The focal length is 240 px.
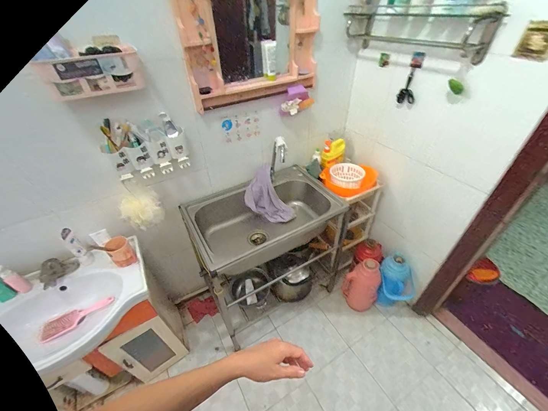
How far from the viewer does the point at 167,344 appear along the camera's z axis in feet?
3.614

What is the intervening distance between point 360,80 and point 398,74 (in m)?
0.240

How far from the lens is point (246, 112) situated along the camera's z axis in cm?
110.8

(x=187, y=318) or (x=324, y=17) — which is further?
(x=187, y=318)

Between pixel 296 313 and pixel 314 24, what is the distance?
148.9cm

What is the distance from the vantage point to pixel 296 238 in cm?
104.4

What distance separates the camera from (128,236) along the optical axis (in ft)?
3.447

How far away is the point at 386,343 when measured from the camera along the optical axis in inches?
52.71

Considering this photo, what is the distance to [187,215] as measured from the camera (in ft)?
3.862

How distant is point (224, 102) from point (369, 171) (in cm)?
77.2

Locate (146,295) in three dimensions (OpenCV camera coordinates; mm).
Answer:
(-477, 337, 909)

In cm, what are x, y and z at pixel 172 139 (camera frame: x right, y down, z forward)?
(-40.0, -25.9, 95.2)

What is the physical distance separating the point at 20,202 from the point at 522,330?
7.862ft

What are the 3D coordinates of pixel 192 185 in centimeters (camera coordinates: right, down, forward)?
(-39.2, -9.6, 116.7)

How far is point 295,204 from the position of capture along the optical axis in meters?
1.388

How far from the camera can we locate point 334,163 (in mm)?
1369

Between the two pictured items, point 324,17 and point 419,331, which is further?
point 419,331

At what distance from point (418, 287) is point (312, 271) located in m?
0.572

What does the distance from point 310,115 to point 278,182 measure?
431 millimetres

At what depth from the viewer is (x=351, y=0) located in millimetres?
1103
